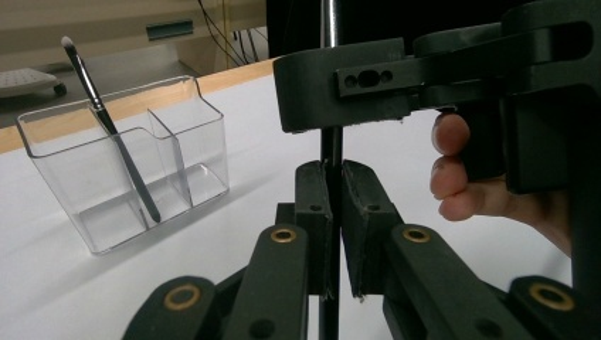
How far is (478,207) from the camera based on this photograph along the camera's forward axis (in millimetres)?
142

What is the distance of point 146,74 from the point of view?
1.851 metres

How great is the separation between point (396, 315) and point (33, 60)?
5.018 ft

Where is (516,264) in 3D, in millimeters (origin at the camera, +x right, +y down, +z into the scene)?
(190, 83, 269)

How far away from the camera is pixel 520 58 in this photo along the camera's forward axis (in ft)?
0.228

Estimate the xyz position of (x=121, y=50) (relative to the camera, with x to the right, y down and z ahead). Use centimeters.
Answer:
(-77.1, -51.3, 130.8)

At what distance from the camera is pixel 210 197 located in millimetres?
297

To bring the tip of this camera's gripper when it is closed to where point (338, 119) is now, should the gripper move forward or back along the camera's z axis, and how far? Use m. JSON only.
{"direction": "back", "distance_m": 0.020}

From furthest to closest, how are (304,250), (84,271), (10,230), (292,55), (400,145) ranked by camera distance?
(400,145), (10,230), (84,271), (292,55), (304,250)

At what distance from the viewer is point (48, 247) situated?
0.247 meters

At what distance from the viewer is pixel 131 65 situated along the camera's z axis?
1.923 meters

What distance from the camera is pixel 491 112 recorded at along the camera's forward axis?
12.5cm

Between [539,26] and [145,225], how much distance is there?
27.8 centimetres

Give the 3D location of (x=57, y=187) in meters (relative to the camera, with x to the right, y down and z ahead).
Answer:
(-0.156, 0.011, 0.195)

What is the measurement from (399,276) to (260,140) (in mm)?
329

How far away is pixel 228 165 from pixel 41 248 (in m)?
0.175

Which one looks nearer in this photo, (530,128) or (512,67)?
(512,67)

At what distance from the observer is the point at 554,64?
2.86 inches

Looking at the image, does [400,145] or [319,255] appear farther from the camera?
[400,145]

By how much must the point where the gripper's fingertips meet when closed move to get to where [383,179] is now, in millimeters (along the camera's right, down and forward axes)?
(83, 3, 232)

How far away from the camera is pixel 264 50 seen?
6.327ft

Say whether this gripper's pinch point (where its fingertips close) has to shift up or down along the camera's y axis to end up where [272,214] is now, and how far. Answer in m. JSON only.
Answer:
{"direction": "down", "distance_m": 0.035}

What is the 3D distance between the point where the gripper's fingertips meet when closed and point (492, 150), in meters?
0.074

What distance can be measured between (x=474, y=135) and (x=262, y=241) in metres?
0.105

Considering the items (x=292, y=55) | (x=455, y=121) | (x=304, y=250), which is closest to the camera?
(x=304, y=250)

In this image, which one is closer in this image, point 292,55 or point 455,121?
point 292,55

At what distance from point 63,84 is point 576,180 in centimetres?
205.2
